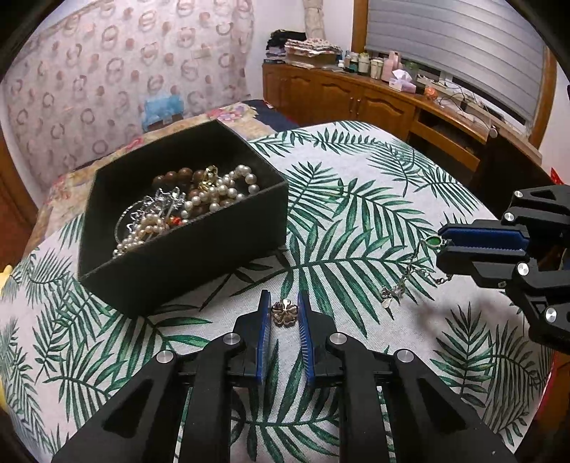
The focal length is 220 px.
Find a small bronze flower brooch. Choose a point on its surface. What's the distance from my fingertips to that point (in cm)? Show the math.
Where the fingertips would meet: at (284, 299), depth ~ 13.1 cm
Small bronze flower brooch: at (283, 312), depth ~ 12.7 cm
Ahead = object depth - fingertip depth = 12.7 - 13.1 = -0.4 cm
Right of the fingertips ~ -0.1 cm
Down from the fingertips ~ 0.7 cm
Total distance = sqrt(ahead**2 + right**2 + down**2) = sqrt((-0.4)**2 + (-0.1)**2 + 0.7**2) = 0.8 cm
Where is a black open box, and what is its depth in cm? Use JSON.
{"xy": [185, 249], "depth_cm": 10.6}
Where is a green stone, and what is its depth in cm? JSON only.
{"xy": [433, 243], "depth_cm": 10.2}
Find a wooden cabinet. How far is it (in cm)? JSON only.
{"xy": [352, 96], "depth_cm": 109.2}
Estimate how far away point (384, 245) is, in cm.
16.3
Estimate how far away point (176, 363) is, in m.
0.06
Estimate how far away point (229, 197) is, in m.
0.16
